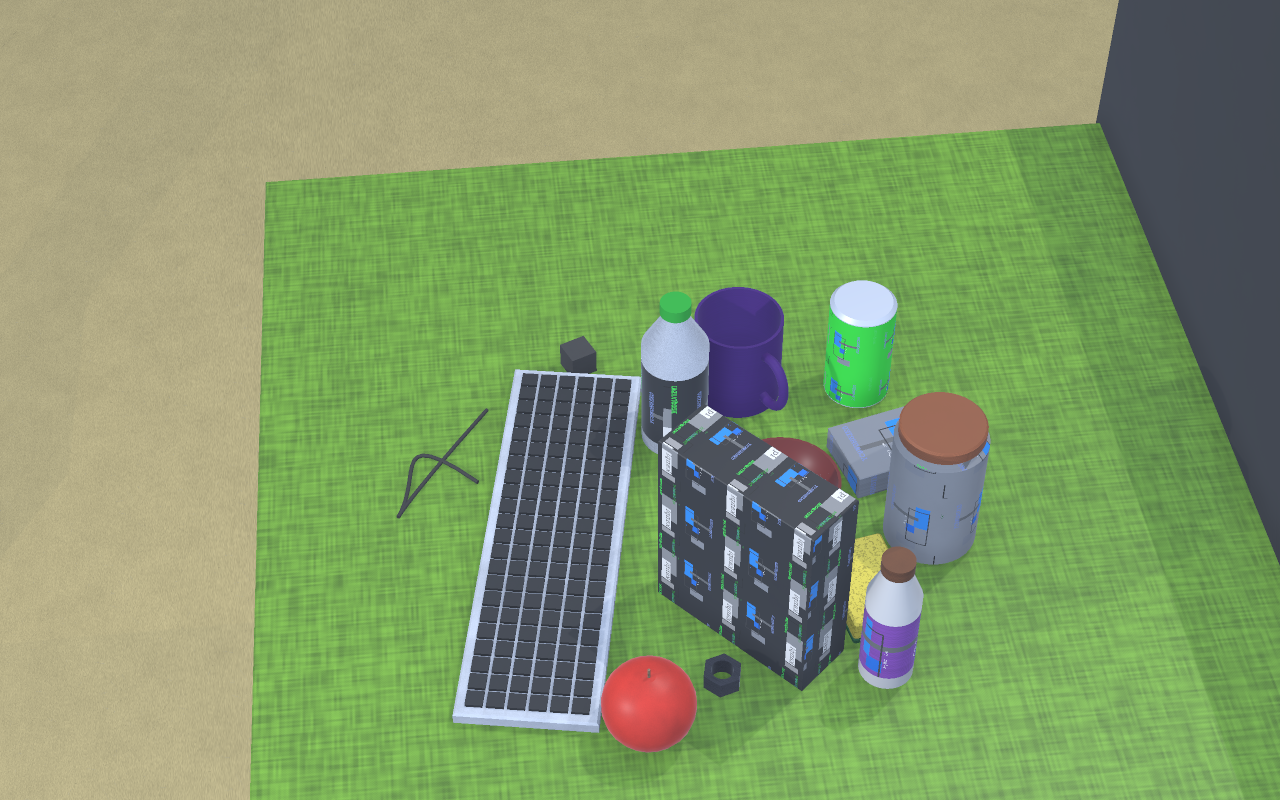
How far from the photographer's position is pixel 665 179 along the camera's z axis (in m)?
2.418

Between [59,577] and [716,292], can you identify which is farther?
[59,577]

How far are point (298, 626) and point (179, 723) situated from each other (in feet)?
3.395

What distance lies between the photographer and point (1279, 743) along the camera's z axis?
73.98 inches

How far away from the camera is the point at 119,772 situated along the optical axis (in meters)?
2.877

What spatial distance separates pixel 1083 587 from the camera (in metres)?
2.003

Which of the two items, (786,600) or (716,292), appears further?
(716,292)

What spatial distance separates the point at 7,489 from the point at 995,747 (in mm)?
1864

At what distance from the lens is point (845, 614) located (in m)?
1.910

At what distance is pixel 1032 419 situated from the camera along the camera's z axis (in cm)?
215.4

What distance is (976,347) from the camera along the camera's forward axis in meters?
2.227

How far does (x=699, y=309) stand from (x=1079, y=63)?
204.8 cm

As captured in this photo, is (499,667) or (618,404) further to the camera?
(618,404)

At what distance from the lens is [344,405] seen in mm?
2173

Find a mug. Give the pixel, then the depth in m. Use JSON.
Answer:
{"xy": [745, 368], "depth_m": 2.108}

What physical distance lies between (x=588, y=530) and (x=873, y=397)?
0.334 m

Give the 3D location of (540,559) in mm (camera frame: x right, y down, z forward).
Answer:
(-93, 150, 2008)

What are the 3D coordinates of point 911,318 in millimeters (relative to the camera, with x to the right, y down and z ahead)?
(286, -86, 2258)
